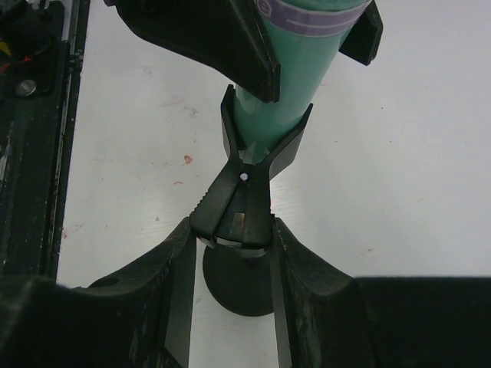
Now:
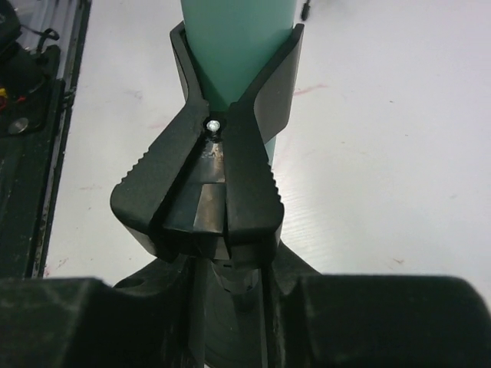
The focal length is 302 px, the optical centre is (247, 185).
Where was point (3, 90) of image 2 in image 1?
[4, 45]
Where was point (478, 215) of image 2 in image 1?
[436, 217]
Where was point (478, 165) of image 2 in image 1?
[444, 175]
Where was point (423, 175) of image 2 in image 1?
[399, 179]
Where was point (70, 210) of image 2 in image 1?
[84, 179]
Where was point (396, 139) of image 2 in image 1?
[381, 144]
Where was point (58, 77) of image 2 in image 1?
[63, 38]
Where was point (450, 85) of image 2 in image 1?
[434, 99]
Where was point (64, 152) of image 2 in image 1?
[73, 119]
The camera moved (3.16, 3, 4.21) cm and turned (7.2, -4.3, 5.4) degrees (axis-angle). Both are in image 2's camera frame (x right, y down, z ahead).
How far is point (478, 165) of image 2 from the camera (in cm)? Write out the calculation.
Match in image 1: (444, 175)
Lens distortion: small
With the camera's turn undone = (444, 175) rotated by (-7.2, 4.3, -5.4) degrees = (478, 193)
Parallax in y = 193 - 165 = 28 px
Pixels from centre = 193 - 185 = 8 px
Depth = (focal length × move down - pixels from centre × move ahead) / parallax = (302 × 3 - 8 × 4.21) / 28 = (906 - 33.68) / 28 = 872.32 / 28 = 31.2 cm
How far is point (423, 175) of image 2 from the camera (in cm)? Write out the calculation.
Match in image 1: (399, 179)
Lens distortion: small
With the camera's turn undone = (399, 179) rotated by (-7.2, 4.3, -5.4) degrees = (429, 202)
Parallax in y = 202 - 175 = 27 px
Pixels from centre = 202 - 185 = 17 px
Depth = (focal length × move down - pixels from centre × move ahead) / parallax = (302 × 3 - 17 × 4.21) / 27 = (906 - 71.57) / 27 = 834.43 / 27 = 30.9 cm
